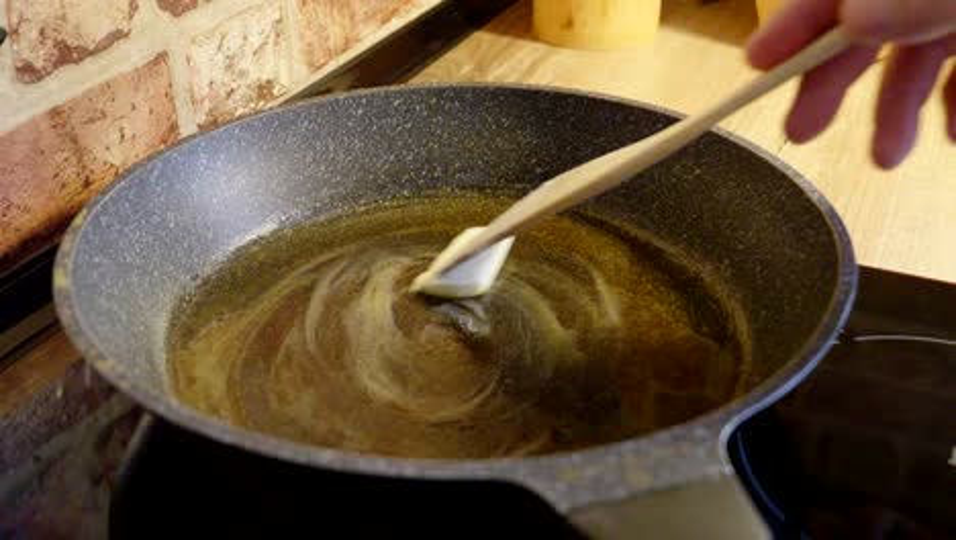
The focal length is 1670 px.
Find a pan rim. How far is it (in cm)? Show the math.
Location: (495, 469)
Endpoints: (72, 340), (814, 365)
Size in the image = √((814 − 72)² + (365 − 340)²) = 742 px
Physical size ≈ 24.2 cm
Depth = focal length × physical size / size in the image = 1670 × 24.2 / 742 = 54.5 cm
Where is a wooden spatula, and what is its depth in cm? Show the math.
Location: (595, 183)
Endpoints: (411, 289), (844, 31)
Size in the image = √((844 − 411)² + (289 − 31)²) = 504 px
Physical size ≈ 20.4 cm
Depth = focal length × physical size / size in the image = 1670 × 20.4 / 504 = 67.6 cm
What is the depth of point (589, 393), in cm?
67.0
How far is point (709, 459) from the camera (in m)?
0.542
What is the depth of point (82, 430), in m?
0.678
